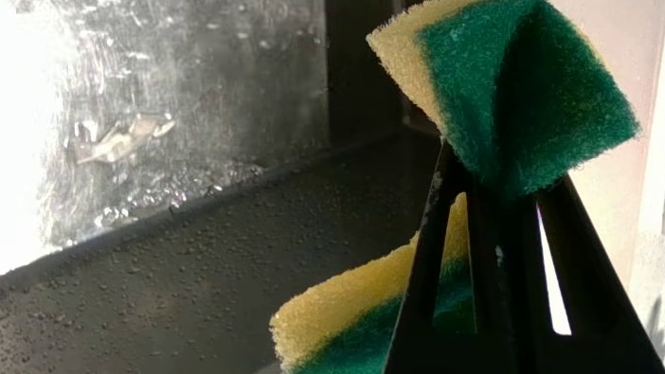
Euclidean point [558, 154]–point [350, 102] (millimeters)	514
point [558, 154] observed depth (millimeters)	96
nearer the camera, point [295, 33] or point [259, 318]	point [259, 318]
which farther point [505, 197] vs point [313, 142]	point [313, 142]
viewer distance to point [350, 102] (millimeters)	605
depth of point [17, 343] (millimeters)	413
